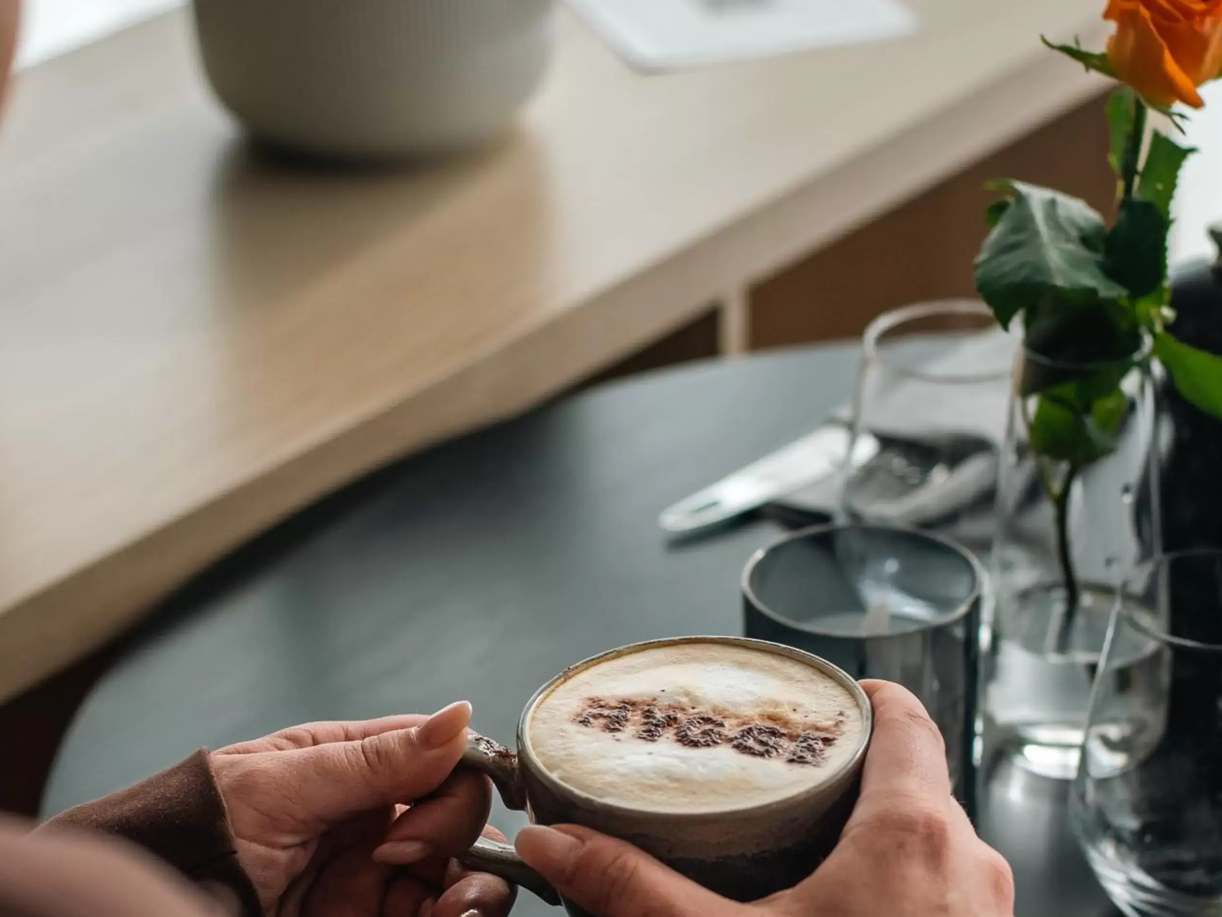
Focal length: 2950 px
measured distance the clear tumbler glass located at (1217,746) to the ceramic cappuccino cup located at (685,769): 0.182 meters
